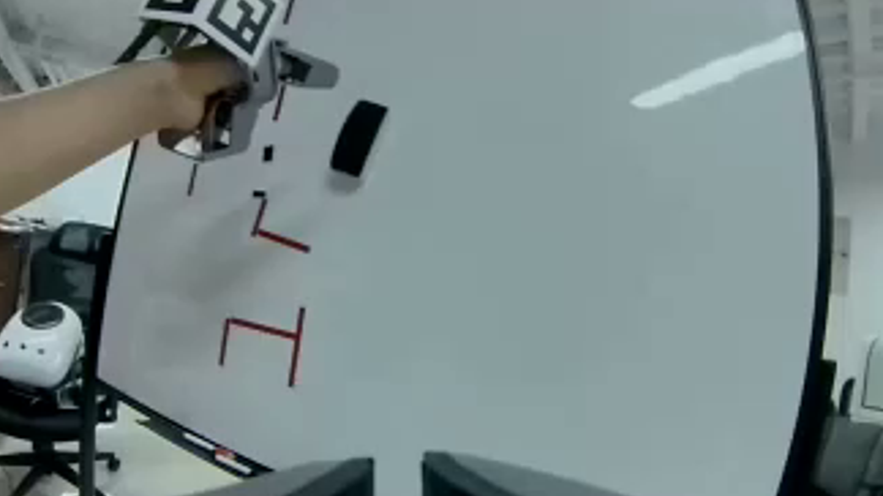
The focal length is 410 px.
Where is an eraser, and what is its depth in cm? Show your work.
Location: (358, 134)
Endpoints: (341, 175), (371, 102)
Size in the image = sqrt((371 - 341)**2 + (175 - 102)**2) = 79 px
Actual size ~ 11.9 cm
Depth = focal length * actual size / size in the image = 410 * 11.9 / 79 = 61.8 cm
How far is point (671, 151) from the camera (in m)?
0.446
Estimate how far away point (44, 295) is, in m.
1.487
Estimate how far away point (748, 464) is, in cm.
36.8
